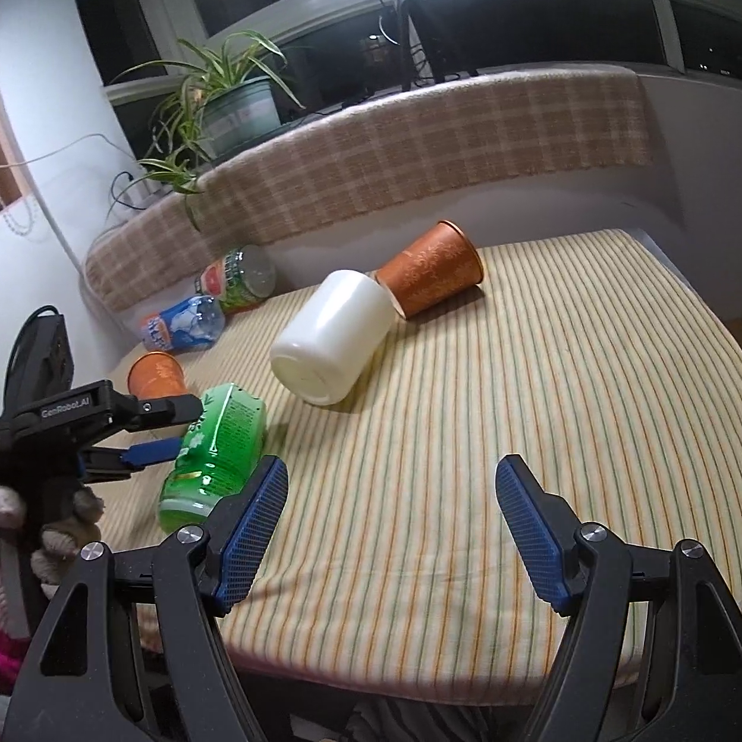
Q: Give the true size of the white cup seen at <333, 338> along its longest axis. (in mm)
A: 111
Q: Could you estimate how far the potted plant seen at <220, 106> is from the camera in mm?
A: 418
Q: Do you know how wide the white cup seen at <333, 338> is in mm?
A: 66
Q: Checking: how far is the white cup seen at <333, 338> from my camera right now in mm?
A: 263
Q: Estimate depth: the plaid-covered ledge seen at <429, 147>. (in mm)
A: 366
